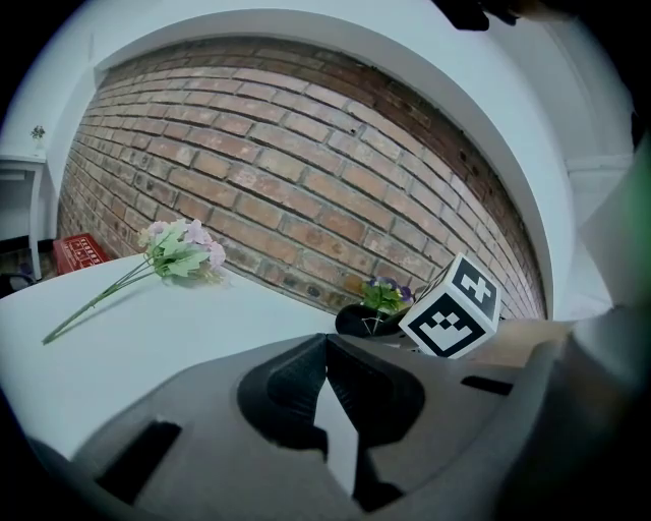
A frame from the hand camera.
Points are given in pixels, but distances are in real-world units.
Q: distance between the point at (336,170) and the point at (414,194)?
About 217 millimetres
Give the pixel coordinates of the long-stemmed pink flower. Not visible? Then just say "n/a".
(183,249)
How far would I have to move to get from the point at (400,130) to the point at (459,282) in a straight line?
About 439 millimetres
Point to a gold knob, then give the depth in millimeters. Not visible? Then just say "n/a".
n/a
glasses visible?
Nope
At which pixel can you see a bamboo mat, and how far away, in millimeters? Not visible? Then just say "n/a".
n/a
